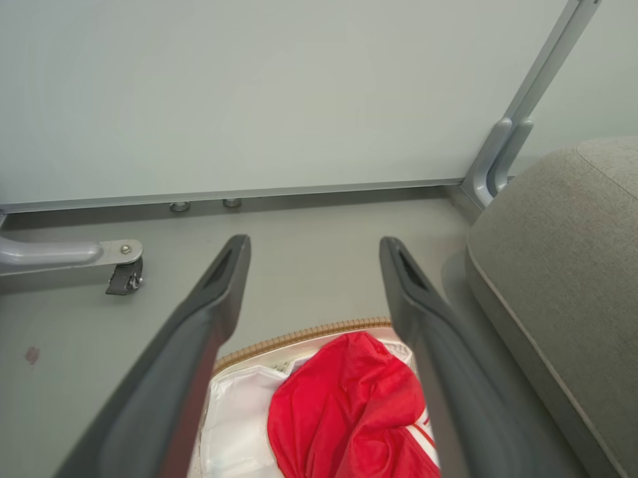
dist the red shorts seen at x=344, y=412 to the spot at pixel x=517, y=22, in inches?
Roughly 26 inches in a straight line.
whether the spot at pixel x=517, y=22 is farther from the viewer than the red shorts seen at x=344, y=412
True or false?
true
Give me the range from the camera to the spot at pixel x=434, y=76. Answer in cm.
The spot at pixel x=434, y=76 sits about 56 centimetres away.
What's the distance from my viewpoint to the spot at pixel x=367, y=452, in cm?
It's 29 centimetres away.
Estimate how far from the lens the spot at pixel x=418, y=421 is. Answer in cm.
The depth is 31 centimetres.
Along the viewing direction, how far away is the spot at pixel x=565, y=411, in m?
The camera is 0.43 metres from the spot at pixel x=565, y=411.
